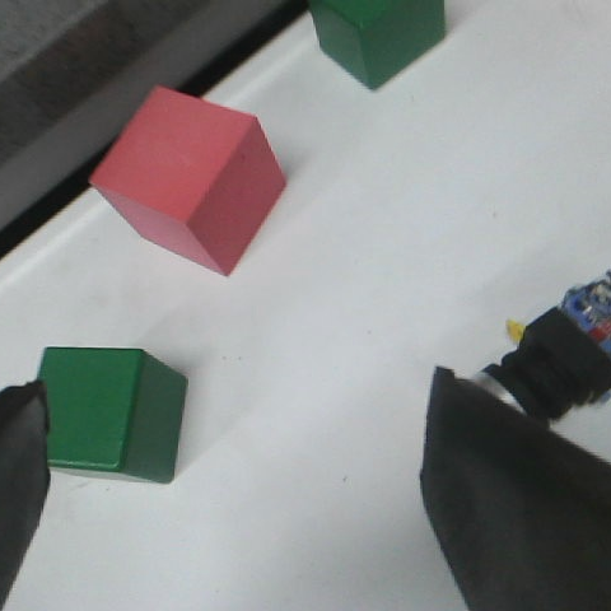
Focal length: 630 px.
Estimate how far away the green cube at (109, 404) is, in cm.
23.9
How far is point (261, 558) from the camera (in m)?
0.249
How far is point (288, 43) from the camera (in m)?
0.353
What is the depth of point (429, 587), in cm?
22.6
